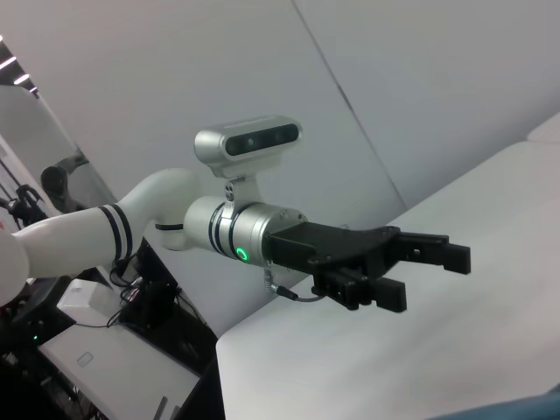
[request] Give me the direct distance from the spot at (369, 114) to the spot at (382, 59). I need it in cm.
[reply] My estimate is 8.7 cm.
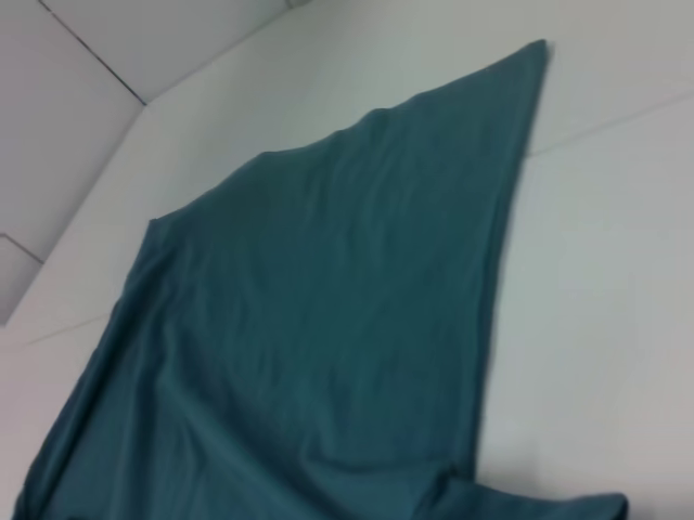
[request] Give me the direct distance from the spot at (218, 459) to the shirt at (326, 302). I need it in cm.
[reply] My estimate is 13.7 cm.
